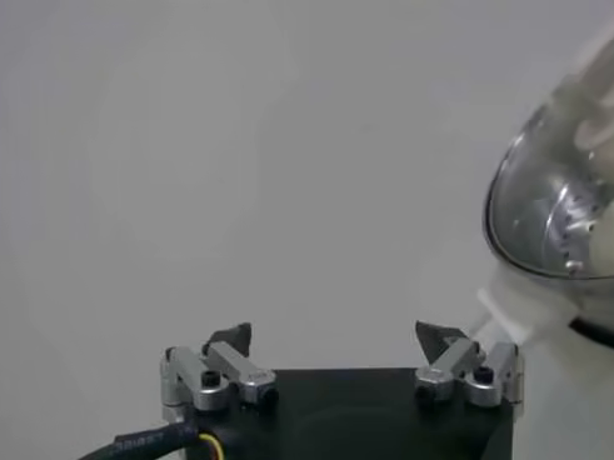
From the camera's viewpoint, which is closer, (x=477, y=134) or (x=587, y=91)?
(x=587, y=91)

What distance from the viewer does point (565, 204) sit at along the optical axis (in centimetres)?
38.0

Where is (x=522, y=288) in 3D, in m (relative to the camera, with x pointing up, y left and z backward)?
(-0.041, -0.153, -0.287)

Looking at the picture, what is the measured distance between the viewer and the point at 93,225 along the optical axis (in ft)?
1.877

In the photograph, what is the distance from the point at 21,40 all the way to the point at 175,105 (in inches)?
8.07

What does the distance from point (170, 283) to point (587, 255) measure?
0.502 m

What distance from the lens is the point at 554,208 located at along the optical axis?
1.268 feet

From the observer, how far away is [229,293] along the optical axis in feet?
1.957

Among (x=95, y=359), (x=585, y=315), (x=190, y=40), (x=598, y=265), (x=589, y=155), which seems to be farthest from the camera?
(x=95, y=359)

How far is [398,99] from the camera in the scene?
0.548 m

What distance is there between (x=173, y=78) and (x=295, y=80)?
15.9 centimetres

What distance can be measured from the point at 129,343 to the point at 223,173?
291 mm

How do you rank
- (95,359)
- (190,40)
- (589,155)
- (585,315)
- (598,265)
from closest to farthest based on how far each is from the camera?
(585,315)
(598,265)
(589,155)
(190,40)
(95,359)

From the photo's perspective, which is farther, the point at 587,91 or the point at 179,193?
the point at 179,193

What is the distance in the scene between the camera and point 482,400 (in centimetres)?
15.0

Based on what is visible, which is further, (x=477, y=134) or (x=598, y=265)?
(x=477, y=134)

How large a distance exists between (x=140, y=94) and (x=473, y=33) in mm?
442

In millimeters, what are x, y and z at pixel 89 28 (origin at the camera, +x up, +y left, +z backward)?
(253, 273, -518)

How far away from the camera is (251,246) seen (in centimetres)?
58.4

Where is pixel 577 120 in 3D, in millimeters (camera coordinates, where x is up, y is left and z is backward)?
(102, -253, -378)

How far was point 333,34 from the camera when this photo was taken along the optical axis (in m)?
0.528

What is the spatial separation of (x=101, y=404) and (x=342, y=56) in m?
0.618

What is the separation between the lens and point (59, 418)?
0.632m
